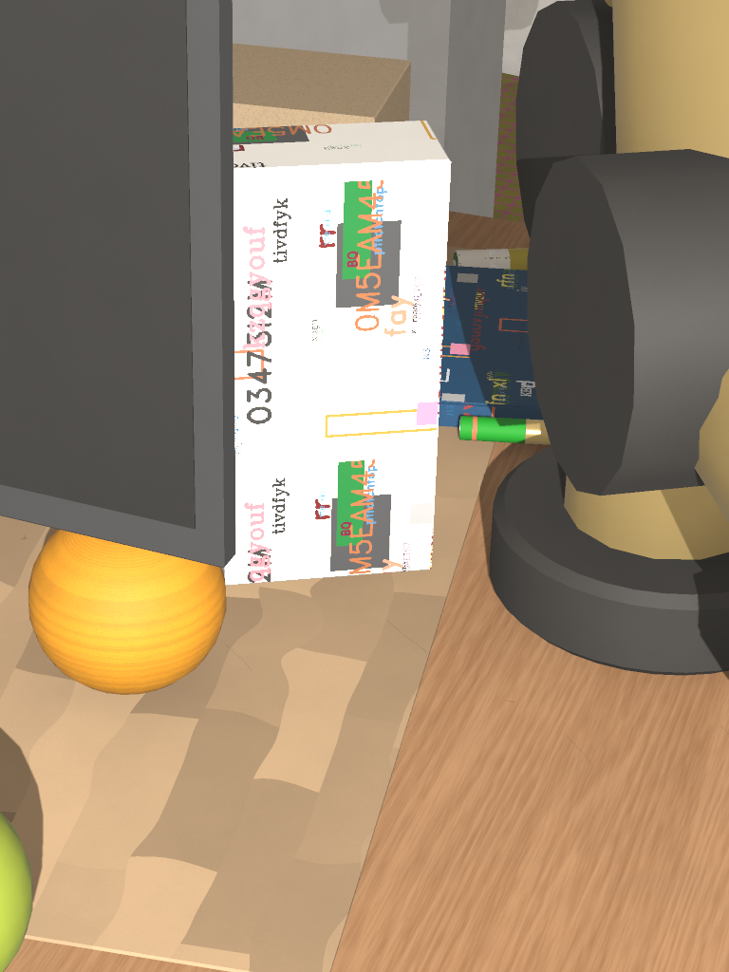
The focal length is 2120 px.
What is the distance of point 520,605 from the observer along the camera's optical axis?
78.6 cm

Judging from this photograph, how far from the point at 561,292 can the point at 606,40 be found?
0.108 meters

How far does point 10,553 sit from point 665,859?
29.2cm

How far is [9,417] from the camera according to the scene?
615mm

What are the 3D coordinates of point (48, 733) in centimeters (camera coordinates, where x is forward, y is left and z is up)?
(72.8, 10.8, -8.5)

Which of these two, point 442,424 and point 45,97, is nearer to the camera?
point 45,97

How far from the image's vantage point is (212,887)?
0.662 meters

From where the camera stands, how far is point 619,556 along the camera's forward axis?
77.3cm

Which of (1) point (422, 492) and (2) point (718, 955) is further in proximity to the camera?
(1) point (422, 492)

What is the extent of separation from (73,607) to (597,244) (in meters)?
0.233

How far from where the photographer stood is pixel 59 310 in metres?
0.591

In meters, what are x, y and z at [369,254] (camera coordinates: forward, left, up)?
(0.751, -0.002, 0.082)

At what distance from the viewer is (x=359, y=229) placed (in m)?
0.745

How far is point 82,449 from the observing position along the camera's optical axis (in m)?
0.611

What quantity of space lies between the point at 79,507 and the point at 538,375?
14.6 centimetres

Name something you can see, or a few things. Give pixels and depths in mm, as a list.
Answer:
- battery (503,430): 907 mm

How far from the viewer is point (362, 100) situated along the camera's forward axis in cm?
104.3

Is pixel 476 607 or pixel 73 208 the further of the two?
pixel 476 607
